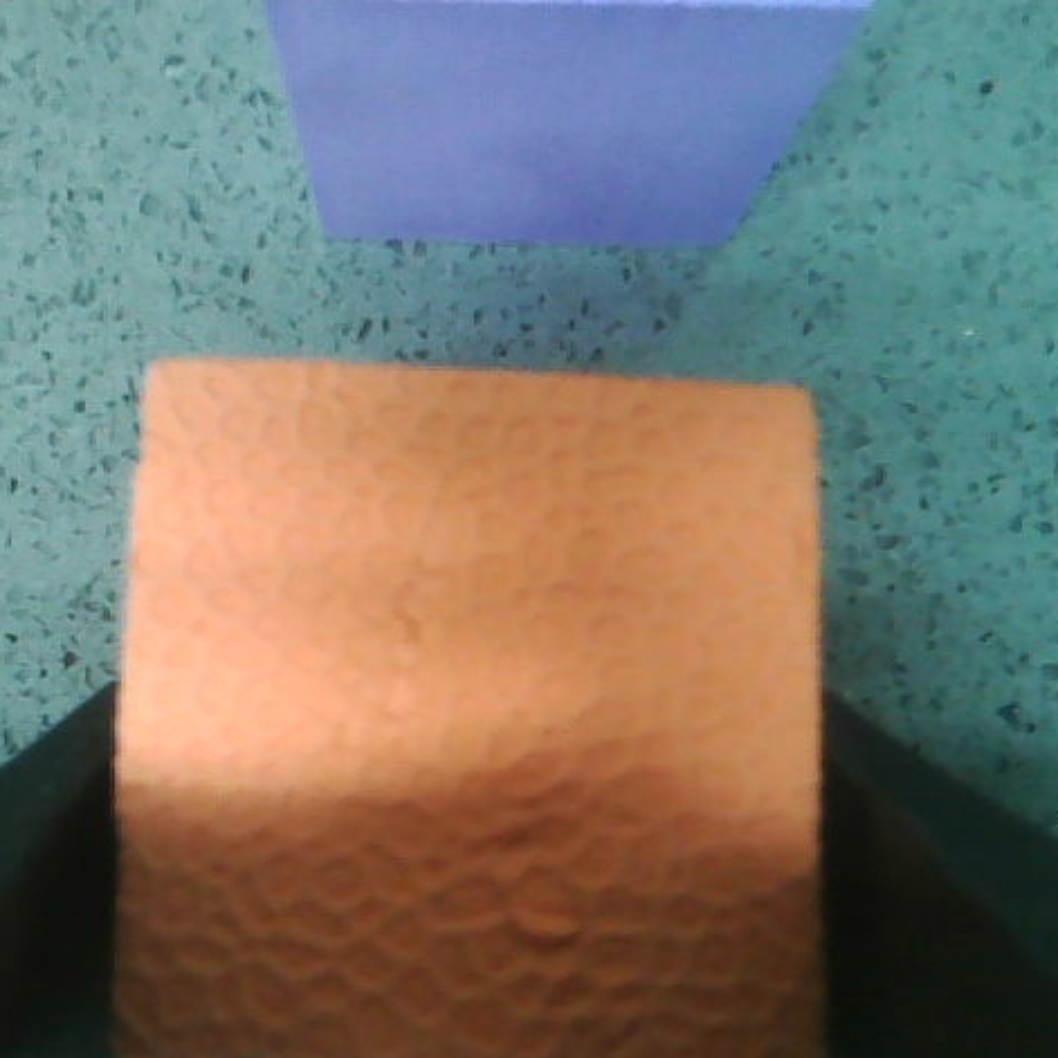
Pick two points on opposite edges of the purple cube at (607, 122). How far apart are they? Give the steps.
Physical size ≈ 5.9 cm
Edges: (297, 122), (798, 122)
Size in the image = 798 - 297 = 501 px
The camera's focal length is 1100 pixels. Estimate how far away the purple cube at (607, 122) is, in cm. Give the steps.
Distance from the camera = focal length · physical size / size in the image = 1100 · 5.9 / 501 = 13.0 cm
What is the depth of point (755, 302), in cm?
16.5
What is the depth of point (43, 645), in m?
0.156
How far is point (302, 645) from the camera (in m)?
0.094
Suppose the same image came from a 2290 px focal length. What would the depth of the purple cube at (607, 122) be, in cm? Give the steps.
Distance from the camera = focal length · physical size / size in the image = 2290 · 5.9 / 501 = 27.0 cm
